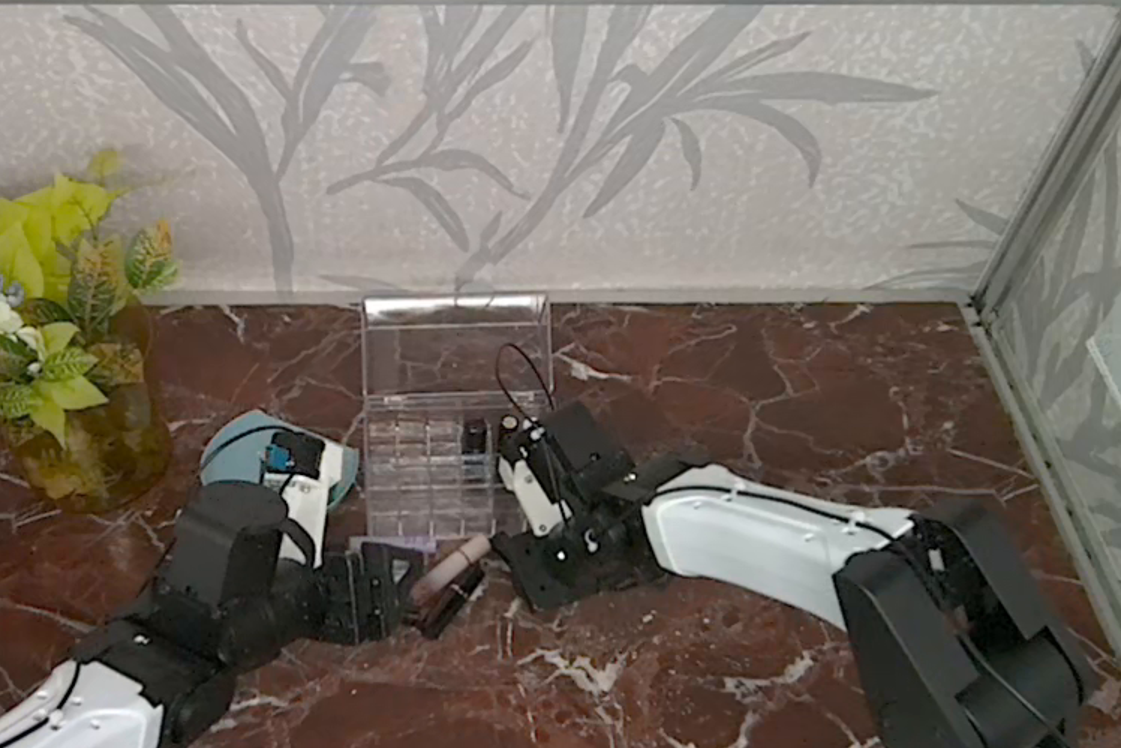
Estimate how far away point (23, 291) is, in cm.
92.2
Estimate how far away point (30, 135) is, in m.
1.111
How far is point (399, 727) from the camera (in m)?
0.920
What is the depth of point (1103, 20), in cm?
101.4
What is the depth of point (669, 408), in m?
1.146
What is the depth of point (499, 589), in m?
1.001
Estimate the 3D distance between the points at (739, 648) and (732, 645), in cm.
0.9
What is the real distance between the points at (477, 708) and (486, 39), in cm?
60.7
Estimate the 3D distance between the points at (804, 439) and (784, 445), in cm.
2.6
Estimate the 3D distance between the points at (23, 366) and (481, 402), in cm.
40.9
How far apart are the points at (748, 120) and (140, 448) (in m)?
0.686
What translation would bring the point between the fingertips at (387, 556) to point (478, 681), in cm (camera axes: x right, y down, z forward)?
7.6, 12.0, 8.8
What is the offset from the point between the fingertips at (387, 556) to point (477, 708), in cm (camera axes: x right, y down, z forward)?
7.4, 13.9, 7.5
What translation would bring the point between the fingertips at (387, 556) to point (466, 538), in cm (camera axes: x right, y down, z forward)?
6.9, 0.8, 16.5
